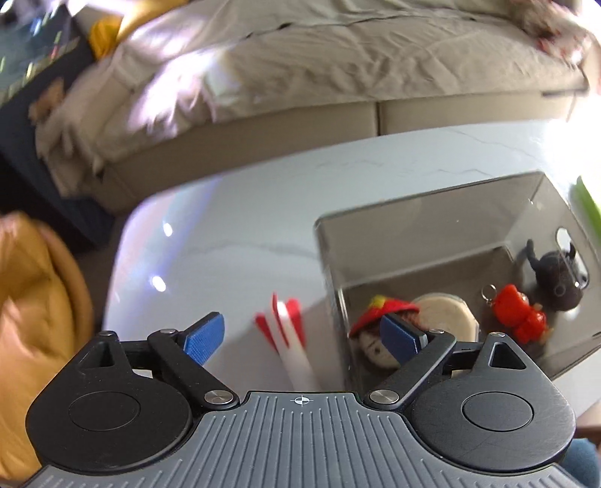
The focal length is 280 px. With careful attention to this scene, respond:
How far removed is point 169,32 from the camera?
3.148 feet

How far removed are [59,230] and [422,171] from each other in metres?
1.443

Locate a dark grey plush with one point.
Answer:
(556, 278)

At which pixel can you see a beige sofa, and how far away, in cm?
(338,56), 69.8 cm

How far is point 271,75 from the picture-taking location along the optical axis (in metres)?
0.732

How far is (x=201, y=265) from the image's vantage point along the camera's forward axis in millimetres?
405

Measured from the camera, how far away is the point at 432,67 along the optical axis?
703mm

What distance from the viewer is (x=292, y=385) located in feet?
0.961

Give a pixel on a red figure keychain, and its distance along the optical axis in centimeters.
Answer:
[520, 315], 23.5 centimeters

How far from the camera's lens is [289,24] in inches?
34.25

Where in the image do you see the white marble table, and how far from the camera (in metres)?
(233, 210), 0.446 metres

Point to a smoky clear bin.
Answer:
(421, 210)

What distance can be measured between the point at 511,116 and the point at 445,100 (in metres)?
0.359

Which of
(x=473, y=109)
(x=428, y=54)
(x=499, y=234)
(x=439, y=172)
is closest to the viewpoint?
(x=499, y=234)

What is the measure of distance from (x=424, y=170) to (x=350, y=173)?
123mm

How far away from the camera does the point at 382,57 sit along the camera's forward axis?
0.691 m

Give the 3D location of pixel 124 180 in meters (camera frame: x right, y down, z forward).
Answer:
(-0.754, -0.299, 1.010)

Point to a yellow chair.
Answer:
[34,300]

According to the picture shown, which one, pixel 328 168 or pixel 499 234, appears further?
pixel 328 168

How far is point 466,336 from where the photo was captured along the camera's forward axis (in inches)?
9.22

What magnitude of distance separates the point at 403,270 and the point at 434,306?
3.06 inches

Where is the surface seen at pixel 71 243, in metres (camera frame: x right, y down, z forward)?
(-1.131, -0.038, 1.050)

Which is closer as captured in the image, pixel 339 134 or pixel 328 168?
pixel 328 168
